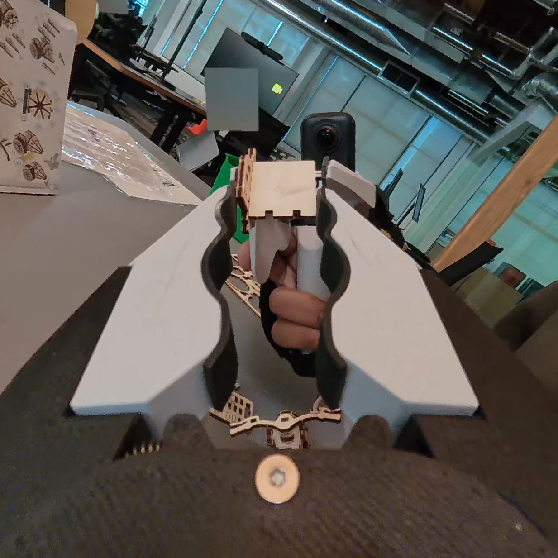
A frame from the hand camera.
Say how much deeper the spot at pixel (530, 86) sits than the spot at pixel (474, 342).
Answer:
322.6 cm
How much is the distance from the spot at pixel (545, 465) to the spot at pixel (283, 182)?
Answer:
11.6 cm
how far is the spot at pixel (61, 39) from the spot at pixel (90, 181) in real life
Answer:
15.8 cm
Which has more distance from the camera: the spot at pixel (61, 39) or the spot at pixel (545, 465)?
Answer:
the spot at pixel (61, 39)
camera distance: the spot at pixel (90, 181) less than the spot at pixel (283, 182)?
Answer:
no
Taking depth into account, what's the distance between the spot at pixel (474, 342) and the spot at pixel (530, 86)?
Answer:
447.9 cm
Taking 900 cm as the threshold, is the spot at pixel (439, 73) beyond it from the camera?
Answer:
no
